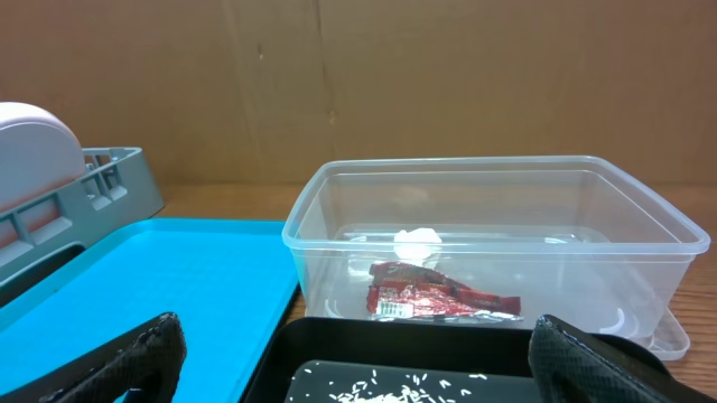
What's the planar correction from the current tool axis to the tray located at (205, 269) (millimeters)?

184 mm left, then 188 mm down

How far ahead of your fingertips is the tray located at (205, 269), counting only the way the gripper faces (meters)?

0.292 m

